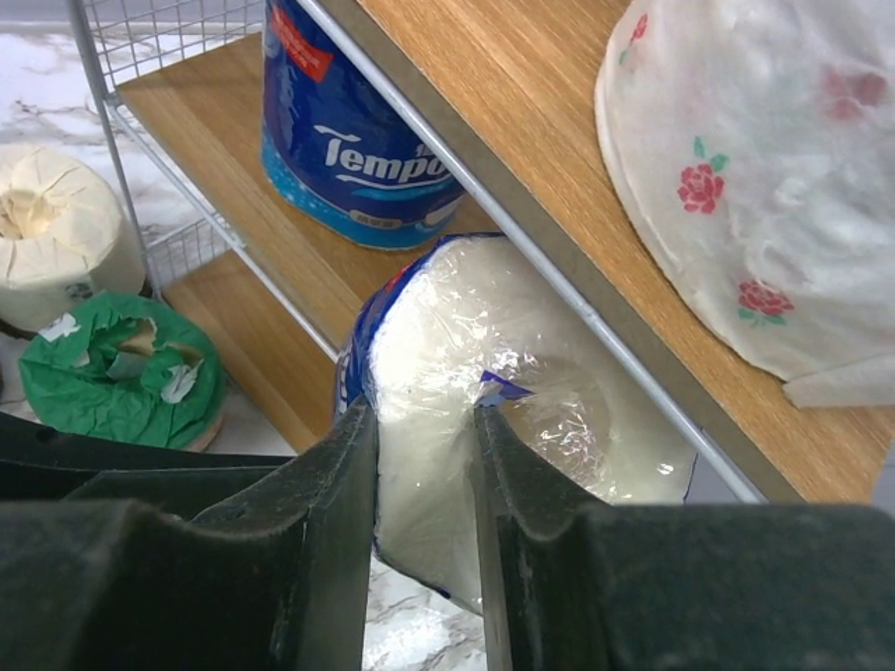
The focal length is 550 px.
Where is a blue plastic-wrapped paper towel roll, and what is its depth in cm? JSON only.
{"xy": [340, 154], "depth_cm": 21.8}
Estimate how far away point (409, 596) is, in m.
0.468
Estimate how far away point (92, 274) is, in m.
0.365
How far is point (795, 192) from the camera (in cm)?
8.6
